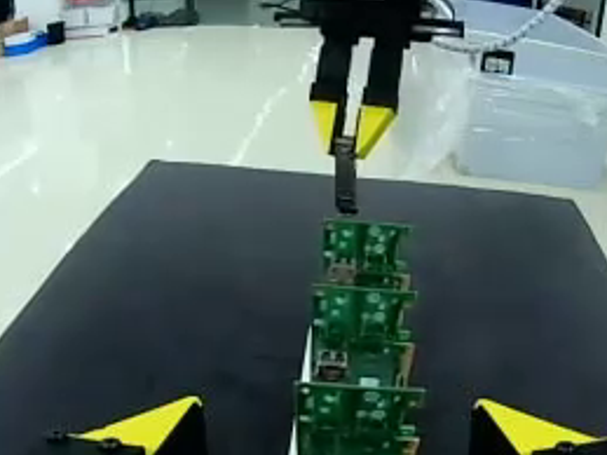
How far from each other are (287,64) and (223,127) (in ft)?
5.076

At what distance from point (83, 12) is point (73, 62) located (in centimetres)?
96.5

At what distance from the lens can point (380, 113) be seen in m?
0.333

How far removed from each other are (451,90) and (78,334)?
2337mm

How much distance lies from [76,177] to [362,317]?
2.500 meters

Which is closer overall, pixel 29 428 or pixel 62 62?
pixel 29 428

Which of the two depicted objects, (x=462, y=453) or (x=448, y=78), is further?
(x=448, y=78)

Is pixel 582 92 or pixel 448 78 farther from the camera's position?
pixel 448 78

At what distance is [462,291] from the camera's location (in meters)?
0.525

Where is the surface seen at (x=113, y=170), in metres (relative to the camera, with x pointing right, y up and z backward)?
(-1.024, 0.304, -2.506)

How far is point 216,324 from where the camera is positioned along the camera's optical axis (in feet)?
1.576

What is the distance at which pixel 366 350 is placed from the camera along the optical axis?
0.316m

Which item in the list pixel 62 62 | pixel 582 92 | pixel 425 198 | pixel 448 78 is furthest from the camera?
pixel 62 62

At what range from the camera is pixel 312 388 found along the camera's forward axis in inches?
9.32

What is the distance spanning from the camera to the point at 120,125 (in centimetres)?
304.1

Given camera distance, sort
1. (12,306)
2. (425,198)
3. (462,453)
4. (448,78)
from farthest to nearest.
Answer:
1. (448,78)
2. (12,306)
3. (425,198)
4. (462,453)

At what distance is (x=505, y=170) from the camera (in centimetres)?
232.2

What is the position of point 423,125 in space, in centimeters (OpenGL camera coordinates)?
(71.3, 61.7, -287.1)

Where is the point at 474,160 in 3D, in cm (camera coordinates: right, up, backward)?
(84.1, 33.2, -232.2)

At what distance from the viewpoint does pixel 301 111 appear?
10.551ft

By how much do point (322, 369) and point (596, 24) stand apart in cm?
589.3

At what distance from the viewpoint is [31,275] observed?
1.747 metres

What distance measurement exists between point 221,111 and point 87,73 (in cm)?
188.5
